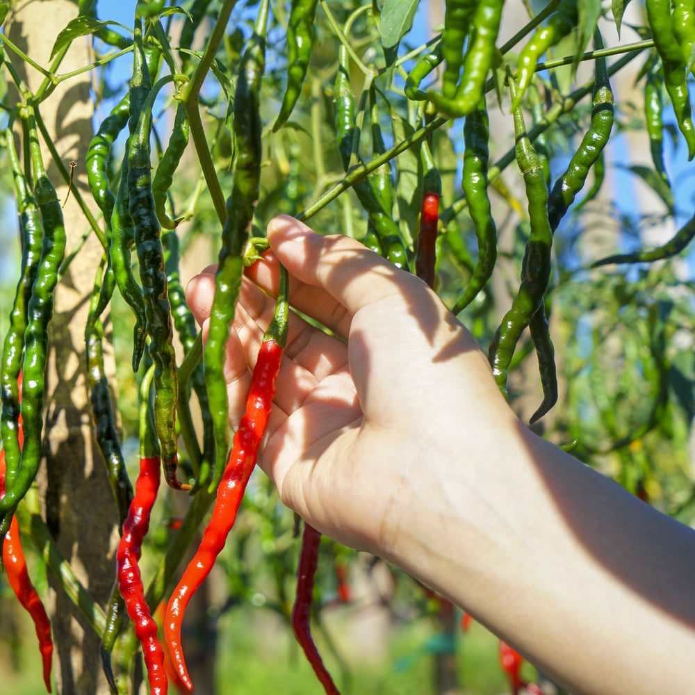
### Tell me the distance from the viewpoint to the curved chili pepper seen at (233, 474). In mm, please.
409 mm

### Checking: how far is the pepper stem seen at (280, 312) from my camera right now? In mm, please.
419 mm

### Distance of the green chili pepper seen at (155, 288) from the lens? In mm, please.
378 mm

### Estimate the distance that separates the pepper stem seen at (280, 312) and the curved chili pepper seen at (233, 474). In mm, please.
68 mm

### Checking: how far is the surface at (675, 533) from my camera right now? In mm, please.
379 mm

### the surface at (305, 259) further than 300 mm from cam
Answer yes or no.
Yes

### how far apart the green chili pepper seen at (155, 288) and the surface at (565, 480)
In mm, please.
169 mm

